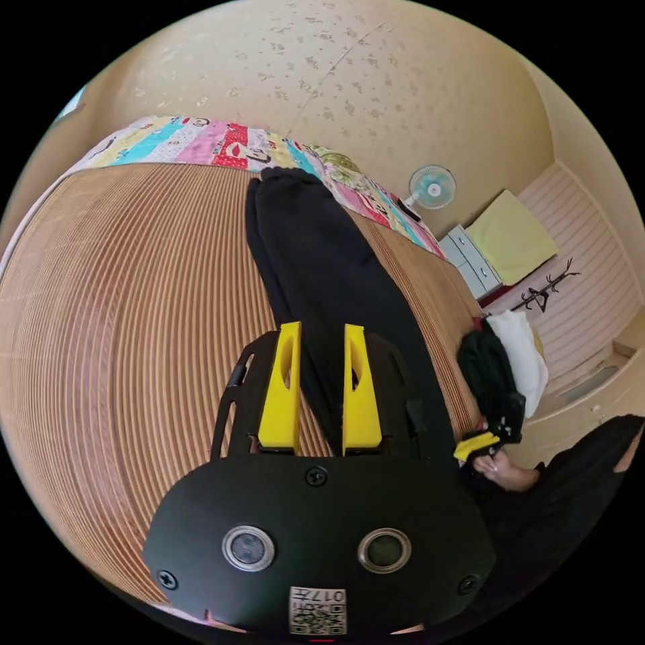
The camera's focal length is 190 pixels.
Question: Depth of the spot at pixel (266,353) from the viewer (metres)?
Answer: Maybe 0.095 m.

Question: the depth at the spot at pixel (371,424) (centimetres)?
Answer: Around 6.7 cm.

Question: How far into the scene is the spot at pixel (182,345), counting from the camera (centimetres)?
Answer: I'd estimate 18.8 cm.

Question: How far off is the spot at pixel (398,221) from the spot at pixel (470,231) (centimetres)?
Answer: Approximately 174.0 cm.

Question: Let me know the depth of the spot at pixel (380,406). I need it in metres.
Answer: The spot at pixel (380,406) sits about 0.073 m away.

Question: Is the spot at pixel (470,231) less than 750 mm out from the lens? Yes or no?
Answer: No.

